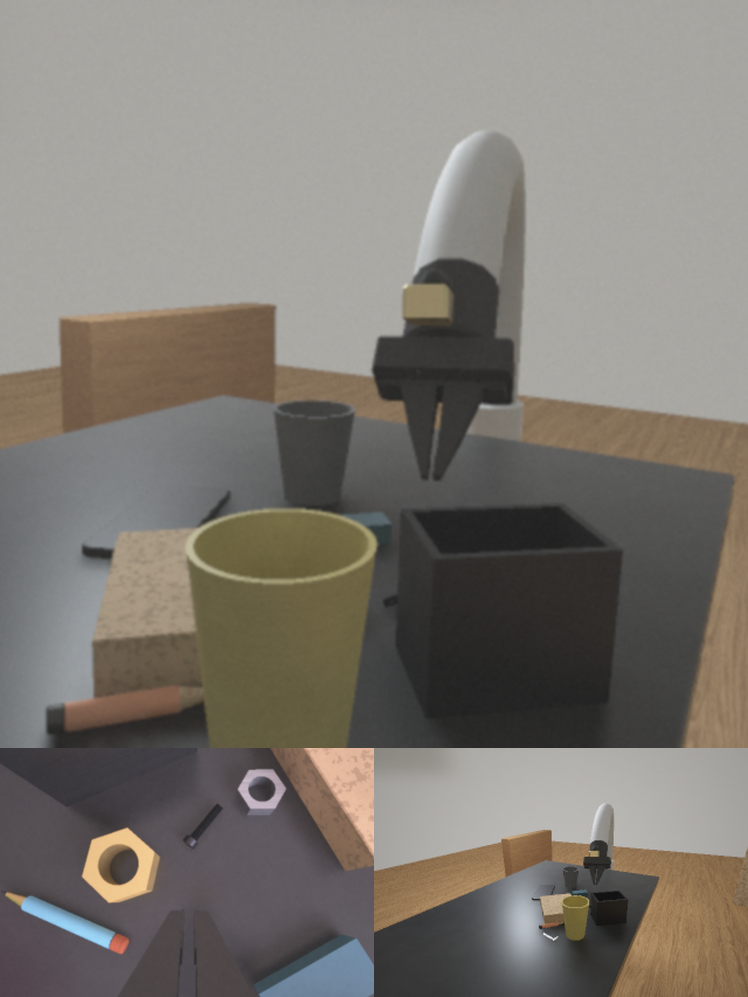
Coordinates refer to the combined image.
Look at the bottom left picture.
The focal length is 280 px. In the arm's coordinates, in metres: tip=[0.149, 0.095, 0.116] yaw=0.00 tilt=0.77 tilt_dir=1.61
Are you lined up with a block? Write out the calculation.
Block: at (321, 982)
Going straight down, the gripper lands at: (194, 909)
Error right in the image ≈ 0.068 m
Error up in the image ≈ -0.035 m
Image right, in the arm's axes = (cos(yaw), sin(yaw)) = (cos(0.00), sin(0.00)) = (1.000, 0.000)
Image up, in the arm's axes = (-sin(yaw), cos(yaw)) = (0.000, 1.000)
Move = error right × image right + error up × image up = 0.068 × (1.000, 0.000) + (-0.035) × (0.000, 1.000) = (0.068, -0.035) m
New position = tip + move = (0.149, 0.095) + (0.068, -0.035) = (0.217, 0.060) m
Distance to move = √(0.068² + (-0.035)²) = 0.076 m
Lined up (within 0.02 m)? 0.076 ≥ 0.02, so no
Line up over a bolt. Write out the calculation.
Bolt: at (202, 827)
Going straight down, the gripper lands at: (194, 909)
Error right in the image ≈ 0.004 m
Error up in the image ≈ 0.051 m
Image right, in the arm's axes = (cos(yaw), sin(yaw)) = (cos(0.00), sin(0.00)) = (1.000, 0.000)
Image up, in the arm's axes = (-sin(yaw), cos(yaw)) = (0.000, 1.000)
Move = error right × image right + error up × image up = 0.004 × (1.000, 0.000) + 0.051 × (0.000, 1.000) = (0.004, 0.051) m
New position = tip + move = (0.149, 0.095) + (0.004, 0.051) = (0.153, 0.146) m
Distance to move = √(0.004² + 0.051²) = 0.051 m
Lined up to begin with (within 0.02 m)? 0.051 ≥ 0.02, so no
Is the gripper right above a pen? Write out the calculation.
Pen: at (70, 922)
Going straight down, the gripper lands at: (194, 909)
Error right in the image ≈ -0.075 m
Error up in the image ≈ -0.009 m
Image right, in the arm's axes = (cos(yaw), sin(yaw)) = (cos(0.00), sin(0.00)) = (1.000, 0.000)
Image up, in the arm's axes = (-sin(yaw), cos(yaw)) = (0.000, 1.000)
Move = error right × image right + error up × image up = -0.075 × (1.000, 0.000) + (-0.009) × (0.000, 1.000) = (-0.075, -0.009) m
New position = tip + move = (0.149, 0.095) + (-0.075, -0.009) = (0.074, 0.086) m
Distance to move = √((-0.075)² + (-0.009)²) = 0.076 m
Lined up (within 0.02 m)? 0.076 ≥ 0.02, so no
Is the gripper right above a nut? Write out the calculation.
Nut: at (103, 861)
Going straight down, the gripper lands at: (194, 909)
Error right in the image ≈ -0.057 m
Error up in the image ≈ 0.028 m
Image right, in the arm's axes = (cos(yaw), sin(yaw)) = (cos(0.00), sin(0.00)) = (1.000, 0.000)
Image up, in the arm's axes = (-sin(yaw), cos(yaw)) = (0.000, 1.000)
Move = error right × image right + error up × image up = -0.057 × (1.000, 0.000) + 0.028 × (0.000, 1.000) = (-0.057, 0.028) m
New position = tip + move = (0.149, 0.095) + (-0.057, 0.028) = (0.092, 0.123) m
Distance to move = √((-0.057)² + 0.028²) = 0.064 m
Lined up (within 0.02 m)? 0.064 ≥ 0.02, so no
